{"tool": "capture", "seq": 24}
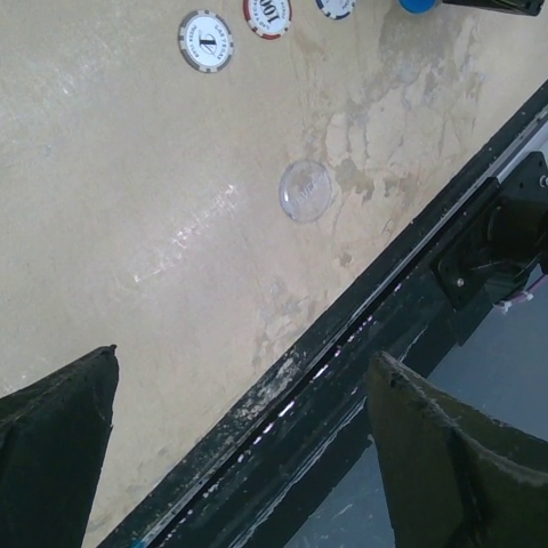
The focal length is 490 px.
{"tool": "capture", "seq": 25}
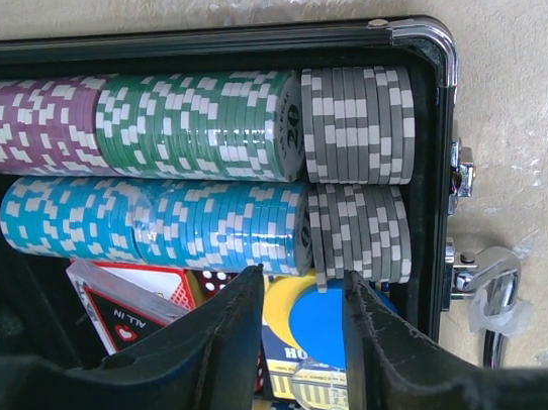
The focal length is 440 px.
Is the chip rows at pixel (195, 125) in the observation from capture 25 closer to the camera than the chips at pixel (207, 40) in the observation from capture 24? yes
